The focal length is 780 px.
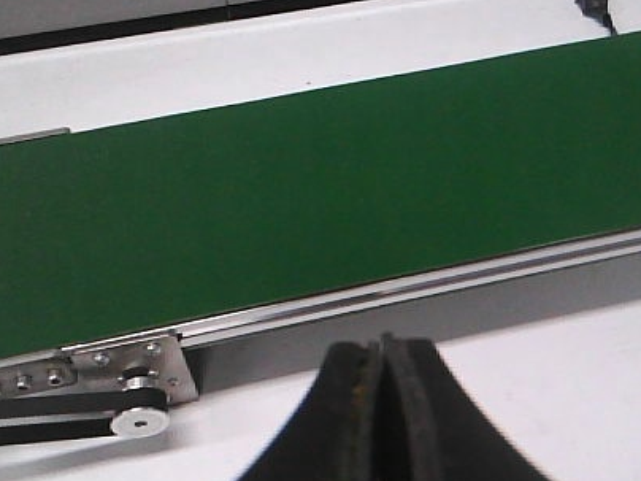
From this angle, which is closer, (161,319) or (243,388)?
(161,319)

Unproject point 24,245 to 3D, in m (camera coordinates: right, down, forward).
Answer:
(-0.154, 0.002, 0.423)

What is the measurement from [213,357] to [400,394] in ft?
1.173

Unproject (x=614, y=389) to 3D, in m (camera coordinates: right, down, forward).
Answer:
(0.158, 0.080, 0.413)

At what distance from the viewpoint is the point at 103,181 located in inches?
17.58

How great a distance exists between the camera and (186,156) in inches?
17.89

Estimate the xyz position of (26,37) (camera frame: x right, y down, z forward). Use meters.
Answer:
(-0.233, -0.162, 0.638)

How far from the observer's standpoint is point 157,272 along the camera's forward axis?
0.403 metres

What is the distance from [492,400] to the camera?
0.417m

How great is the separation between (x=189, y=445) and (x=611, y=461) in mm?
217

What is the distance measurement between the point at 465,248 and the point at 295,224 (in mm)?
91

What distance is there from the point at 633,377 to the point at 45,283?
0.313m

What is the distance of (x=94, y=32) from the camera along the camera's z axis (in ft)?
2.098

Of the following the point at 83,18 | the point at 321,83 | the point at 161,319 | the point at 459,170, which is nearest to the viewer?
the point at 161,319

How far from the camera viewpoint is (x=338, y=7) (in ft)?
2.100

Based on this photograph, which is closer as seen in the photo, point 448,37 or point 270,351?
point 270,351

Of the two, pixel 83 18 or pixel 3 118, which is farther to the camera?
pixel 83 18

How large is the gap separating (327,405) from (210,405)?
0.346 metres

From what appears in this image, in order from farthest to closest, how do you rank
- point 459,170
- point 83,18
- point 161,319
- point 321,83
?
point 83,18
point 321,83
point 459,170
point 161,319

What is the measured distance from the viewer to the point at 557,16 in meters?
0.610

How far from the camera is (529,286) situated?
1.508 ft

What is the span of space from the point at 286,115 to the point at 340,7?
211mm

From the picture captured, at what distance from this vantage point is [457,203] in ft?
1.357
